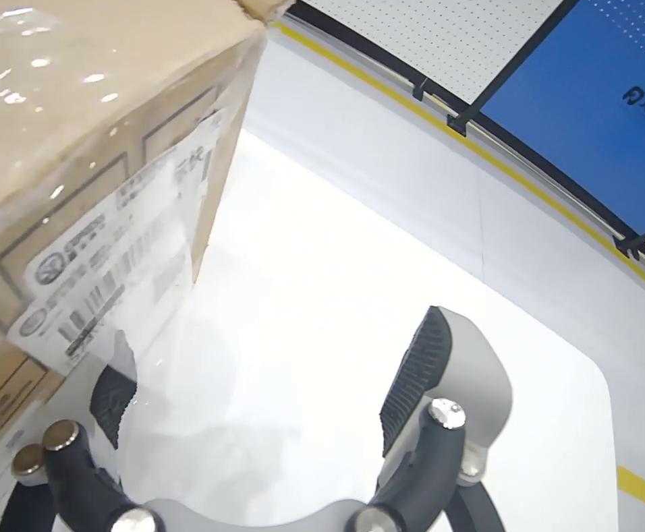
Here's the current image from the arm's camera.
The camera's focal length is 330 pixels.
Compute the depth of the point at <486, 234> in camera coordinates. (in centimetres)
163.0 centimetres
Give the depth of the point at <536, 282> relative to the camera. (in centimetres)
161.6 centimetres
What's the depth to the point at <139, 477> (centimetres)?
14.8 centimetres
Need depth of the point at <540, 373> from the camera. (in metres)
0.330 metres
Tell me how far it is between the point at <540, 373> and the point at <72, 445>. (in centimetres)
38.2 centimetres
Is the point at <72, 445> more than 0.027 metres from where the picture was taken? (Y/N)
Y
